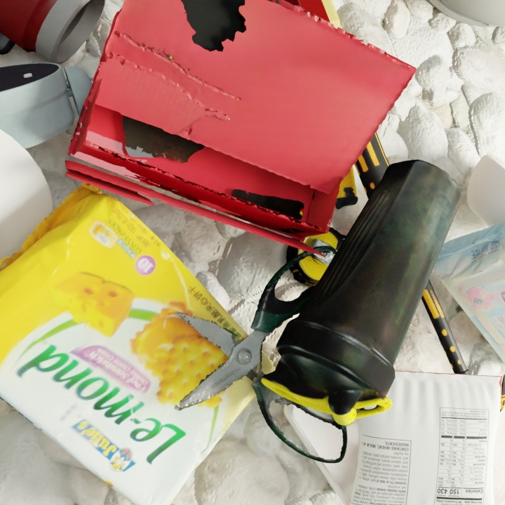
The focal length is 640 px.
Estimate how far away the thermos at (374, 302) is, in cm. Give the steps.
Edges: (428, 162), (309, 398)
Actual size across the line of sight ~ 21.8 cm
Size in pixels = sqrt((428 - 309)**2 + (398 - 162)**2) = 264 px
Depth = focal length * actual size / size in pixels = 640 * 21.8 / 264 = 52.8 cm
